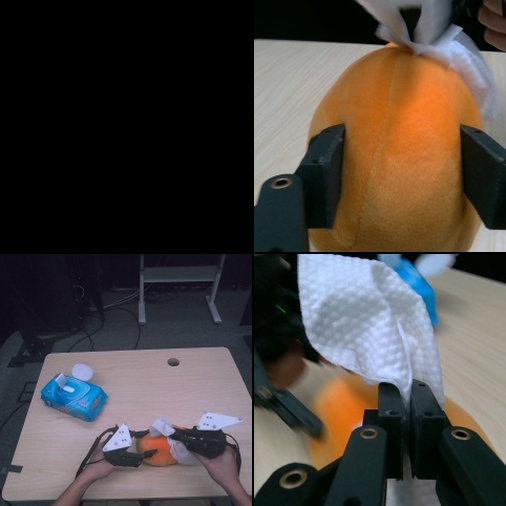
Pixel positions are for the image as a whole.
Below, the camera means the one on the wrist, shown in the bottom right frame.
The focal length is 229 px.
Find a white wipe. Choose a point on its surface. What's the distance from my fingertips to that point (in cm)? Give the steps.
Where the fingertips would meet: at (397, 393), depth ≈ 11.2 cm
White wipe: at (366, 328), depth ≈ 9.8 cm
Ahead = object depth - fingertip depth = 9.8 - 11.2 = -1.4 cm
Right of the fingertips ≈ -1.4 cm
Down from the fingertips ≈ -2.9 cm
Total distance = √(ahead² + right² + down²) = √((-1.4)² + (-1.4)² + (-2.9)²) = 3.5 cm
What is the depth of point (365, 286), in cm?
9.4
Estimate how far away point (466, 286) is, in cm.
51.7
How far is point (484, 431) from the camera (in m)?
0.237
